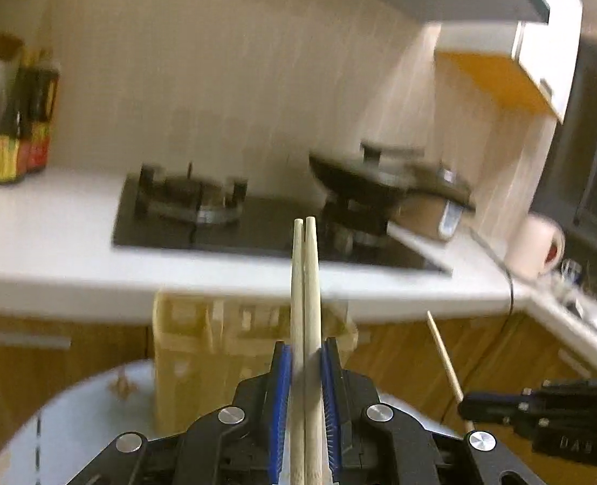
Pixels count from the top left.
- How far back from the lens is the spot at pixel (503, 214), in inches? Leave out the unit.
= 51.4
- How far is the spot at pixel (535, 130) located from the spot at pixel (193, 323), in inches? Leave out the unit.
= 63.6
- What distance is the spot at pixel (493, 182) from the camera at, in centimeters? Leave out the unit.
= 133.3
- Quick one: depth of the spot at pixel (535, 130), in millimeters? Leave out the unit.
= 1192
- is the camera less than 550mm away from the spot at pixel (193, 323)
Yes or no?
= Yes
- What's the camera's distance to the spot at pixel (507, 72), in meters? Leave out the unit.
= 0.888
